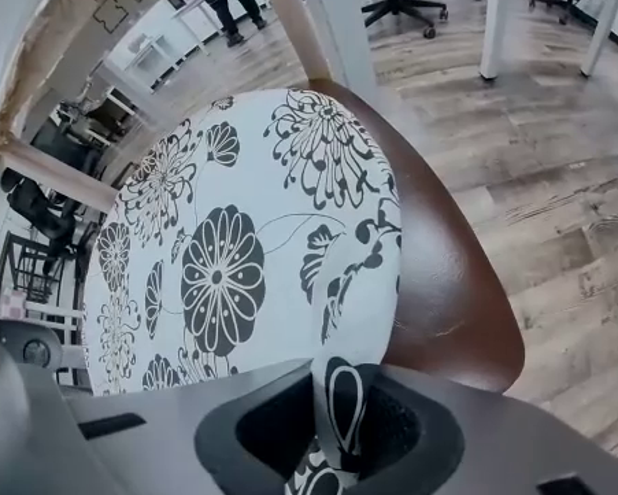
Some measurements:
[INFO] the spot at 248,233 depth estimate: 14 cm
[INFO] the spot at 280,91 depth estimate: 15 cm
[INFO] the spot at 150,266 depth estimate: 19 cm
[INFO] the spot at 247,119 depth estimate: 16 cm
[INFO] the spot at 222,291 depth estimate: 14 cm
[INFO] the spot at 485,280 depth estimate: 9 cm
